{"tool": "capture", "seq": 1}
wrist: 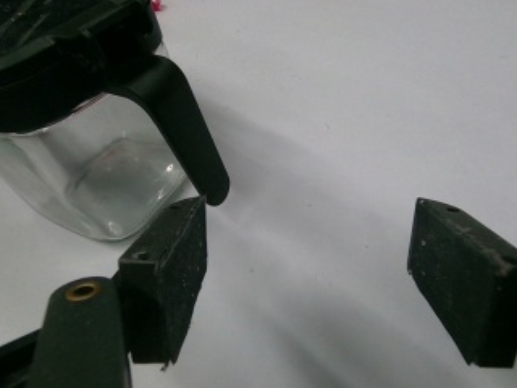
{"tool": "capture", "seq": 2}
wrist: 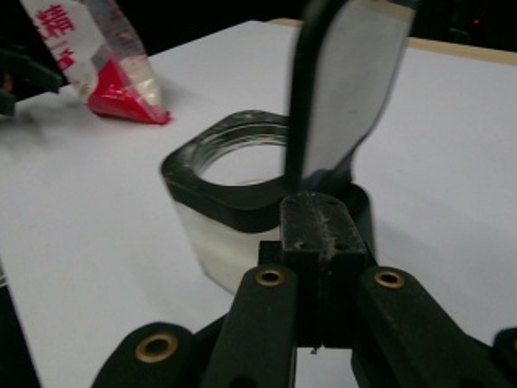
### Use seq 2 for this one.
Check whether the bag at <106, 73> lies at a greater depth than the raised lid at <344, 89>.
yes

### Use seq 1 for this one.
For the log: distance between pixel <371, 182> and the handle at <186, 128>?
3.5 in

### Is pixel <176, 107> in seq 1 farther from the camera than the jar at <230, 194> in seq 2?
no

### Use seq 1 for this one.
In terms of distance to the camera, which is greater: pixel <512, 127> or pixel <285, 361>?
pixel <512, 127>

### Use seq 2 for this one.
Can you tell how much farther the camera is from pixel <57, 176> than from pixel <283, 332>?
11.3 in

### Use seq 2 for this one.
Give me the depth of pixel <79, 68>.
14.7 in

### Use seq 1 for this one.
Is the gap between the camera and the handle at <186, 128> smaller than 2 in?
no

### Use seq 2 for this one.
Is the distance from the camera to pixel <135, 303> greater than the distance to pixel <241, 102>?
no

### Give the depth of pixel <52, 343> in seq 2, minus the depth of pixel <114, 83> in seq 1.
3.9 in

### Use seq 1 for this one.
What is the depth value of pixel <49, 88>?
4.2 in

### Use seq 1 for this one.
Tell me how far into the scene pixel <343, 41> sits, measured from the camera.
9.9 in

